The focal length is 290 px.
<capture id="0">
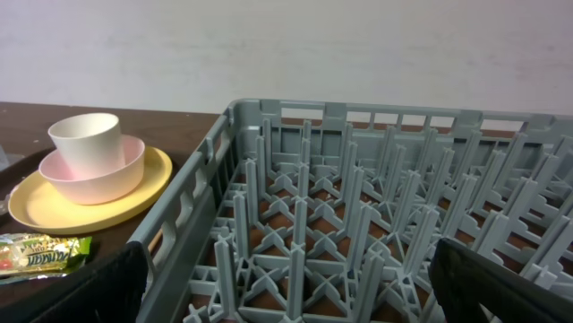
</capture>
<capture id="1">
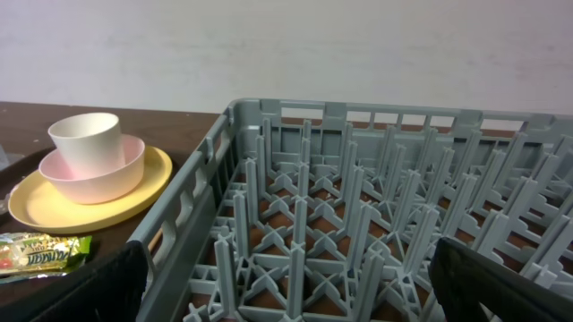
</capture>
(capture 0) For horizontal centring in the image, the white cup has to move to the right.
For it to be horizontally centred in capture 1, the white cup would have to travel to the right.
